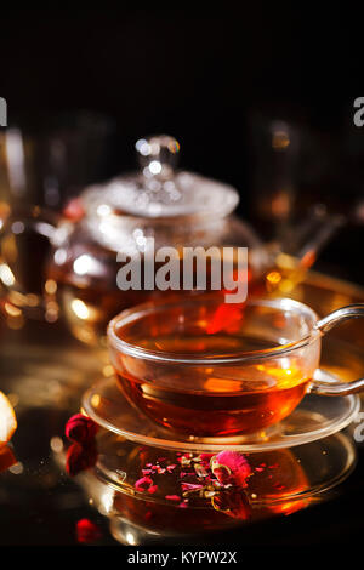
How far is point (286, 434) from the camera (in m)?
0.521
